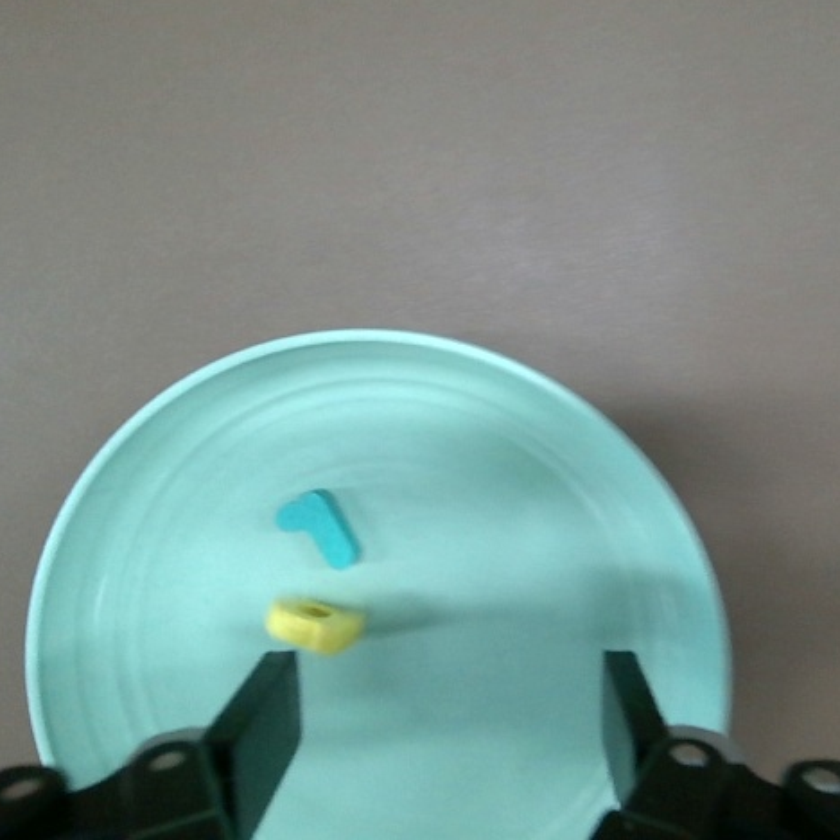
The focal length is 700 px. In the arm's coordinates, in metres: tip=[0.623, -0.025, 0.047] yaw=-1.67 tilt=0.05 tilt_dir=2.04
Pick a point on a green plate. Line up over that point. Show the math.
Green plate: at (508, 517)
Where the gripper would land: (466, 606)
Offset right in the image ≈ 0.012 m
Offset up in the image ≈ 0.027 m
Image right, in the arm's axes = (cos(yaw), sin(yaw)) = (cos(-1.67), sin(-1.67)) = (-0.099, -0.995)
Image up, in the arm's axes = (-sin(yaw), cos(yaw)) = (0.995, -0.099)
Move = offset right × image right + offset up × image up = 0.012 × (-0.099, -0.995) + 0.027 × (0.995, -0.099) = (0.026, -0.015) m
Target = tip + move = (0.623, -0.025) + (0.026, -0.015) = (0.649, -0.040) m
Distance to move = √(0.026² + (-0.015)²) = 0.030 m
Already lined up (within 0.02 m)? 0.030 ≥ 0.02, so no
